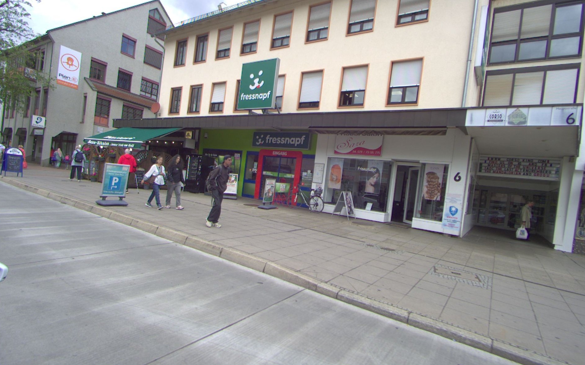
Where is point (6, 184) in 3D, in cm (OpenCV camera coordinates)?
(-1099, 6, 1178)

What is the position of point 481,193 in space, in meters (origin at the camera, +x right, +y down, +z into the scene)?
(11.05, 0.63, 17.78)

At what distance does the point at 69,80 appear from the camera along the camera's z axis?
25791mm

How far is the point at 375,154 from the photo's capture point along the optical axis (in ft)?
38.1

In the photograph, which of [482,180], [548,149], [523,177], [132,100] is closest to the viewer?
[548,149]

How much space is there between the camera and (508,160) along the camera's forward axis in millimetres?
12415

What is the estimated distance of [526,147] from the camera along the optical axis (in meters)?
10.8

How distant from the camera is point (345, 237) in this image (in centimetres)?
814

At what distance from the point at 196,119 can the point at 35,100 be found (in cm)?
2204

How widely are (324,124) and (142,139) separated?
891 centimetres

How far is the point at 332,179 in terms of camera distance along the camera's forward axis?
41.9ft

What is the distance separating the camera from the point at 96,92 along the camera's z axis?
25977mm

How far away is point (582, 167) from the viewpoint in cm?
1057

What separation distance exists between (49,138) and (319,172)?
24.3 meters

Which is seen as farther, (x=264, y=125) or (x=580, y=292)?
(x=264, y=125)

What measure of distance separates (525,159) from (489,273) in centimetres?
846

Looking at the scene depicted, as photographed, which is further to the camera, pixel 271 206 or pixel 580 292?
pixel 271 206

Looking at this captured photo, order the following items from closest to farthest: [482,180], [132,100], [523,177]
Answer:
[523,177], [482,180], [132,100]

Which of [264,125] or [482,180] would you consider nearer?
[264,125]

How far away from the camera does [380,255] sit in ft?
21.3

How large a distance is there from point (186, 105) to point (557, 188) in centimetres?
1990

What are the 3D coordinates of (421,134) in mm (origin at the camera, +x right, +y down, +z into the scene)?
(4013, -1444, 9468)

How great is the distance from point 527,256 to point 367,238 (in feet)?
15.3
